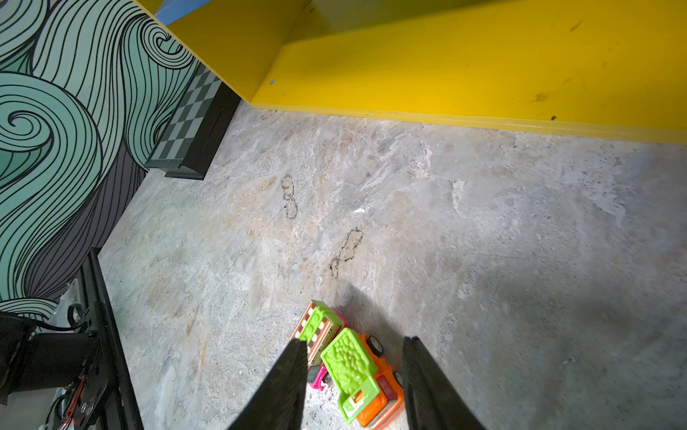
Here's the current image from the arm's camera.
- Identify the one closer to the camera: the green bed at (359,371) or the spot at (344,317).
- The green bed at (359,371) sits closer.
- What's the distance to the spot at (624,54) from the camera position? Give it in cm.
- It's about 13.5 cm away.
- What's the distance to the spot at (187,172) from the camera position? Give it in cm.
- The spot at (187,172) sits about 38.9 cm away.
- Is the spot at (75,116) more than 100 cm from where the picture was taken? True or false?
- false
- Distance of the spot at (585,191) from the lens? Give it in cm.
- I'd say 13.3 cm.
